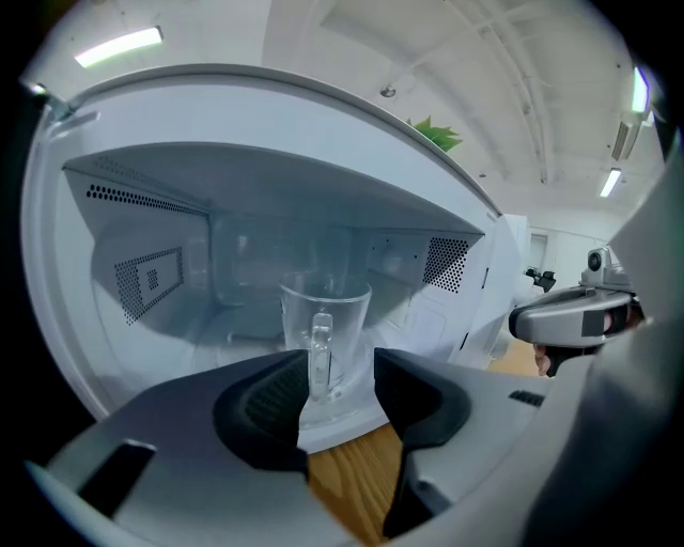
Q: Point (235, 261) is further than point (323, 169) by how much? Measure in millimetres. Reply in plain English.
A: It's 195 millimeters deeper.
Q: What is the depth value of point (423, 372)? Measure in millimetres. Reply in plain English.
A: 58 millimeters or so.
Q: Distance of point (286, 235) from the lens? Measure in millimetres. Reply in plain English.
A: About 291 millimeters.
